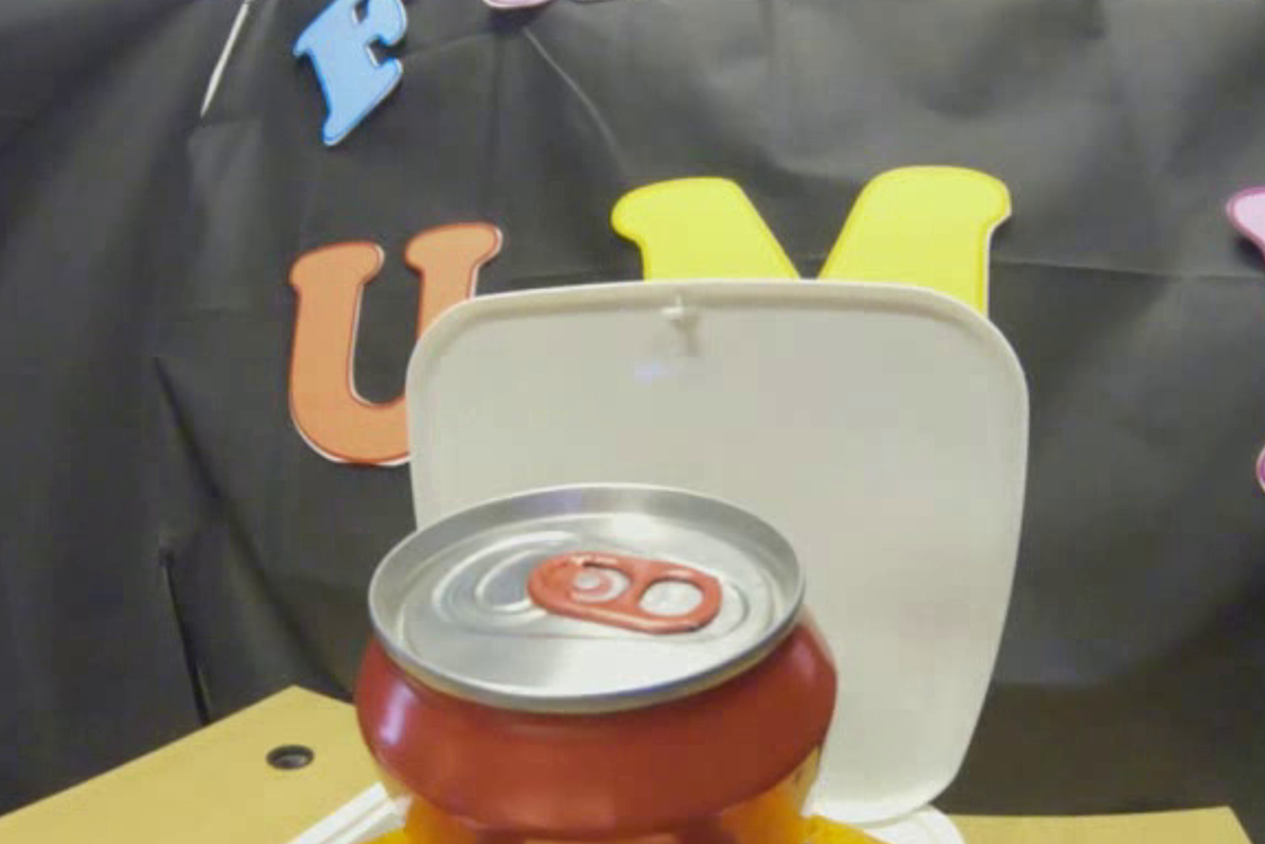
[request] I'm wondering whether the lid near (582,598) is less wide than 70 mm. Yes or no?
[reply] yes
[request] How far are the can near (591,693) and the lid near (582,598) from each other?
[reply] 18 mm
